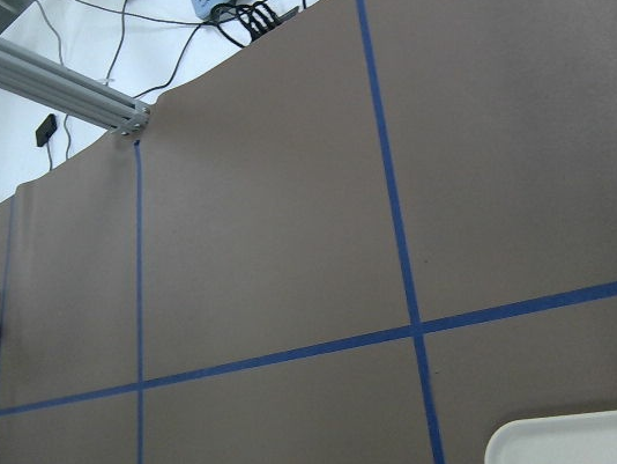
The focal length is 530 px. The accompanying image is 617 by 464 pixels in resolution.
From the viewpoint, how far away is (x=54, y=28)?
1.338 m

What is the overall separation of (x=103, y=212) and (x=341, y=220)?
0.445 metres

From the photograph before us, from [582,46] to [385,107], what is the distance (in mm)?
186

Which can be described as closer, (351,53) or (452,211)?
(452,211)

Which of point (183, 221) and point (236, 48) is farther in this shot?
point (236, 48)

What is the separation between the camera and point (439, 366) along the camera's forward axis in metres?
0.450

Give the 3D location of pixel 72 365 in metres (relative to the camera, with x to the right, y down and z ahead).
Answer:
(-0.342, 0.193, 0.790)

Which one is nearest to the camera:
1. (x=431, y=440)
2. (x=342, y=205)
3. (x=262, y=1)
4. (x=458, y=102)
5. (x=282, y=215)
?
(x=431, y=440)

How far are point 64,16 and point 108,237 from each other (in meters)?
0.812

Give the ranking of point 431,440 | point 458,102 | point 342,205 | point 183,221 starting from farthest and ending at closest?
point 183,221 > point 342,205 > point 458,102 > point 431,440

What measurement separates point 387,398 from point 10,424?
684mm

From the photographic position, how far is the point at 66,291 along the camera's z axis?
2.763 feet

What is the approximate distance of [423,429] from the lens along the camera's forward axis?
44.8 cm

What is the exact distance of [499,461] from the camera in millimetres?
402

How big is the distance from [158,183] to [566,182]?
1.745 feet

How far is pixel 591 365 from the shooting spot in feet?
1.246

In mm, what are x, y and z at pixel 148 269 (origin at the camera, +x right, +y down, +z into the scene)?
(-214, 49, 724)

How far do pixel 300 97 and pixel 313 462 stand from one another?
15.20 inches

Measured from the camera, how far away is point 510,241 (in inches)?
17.04

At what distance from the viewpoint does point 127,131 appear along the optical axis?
0.805 m

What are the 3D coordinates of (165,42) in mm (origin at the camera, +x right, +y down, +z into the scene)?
(-271, -360, 1010)

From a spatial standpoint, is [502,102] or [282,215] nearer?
[502,102]

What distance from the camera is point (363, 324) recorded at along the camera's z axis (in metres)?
0.503
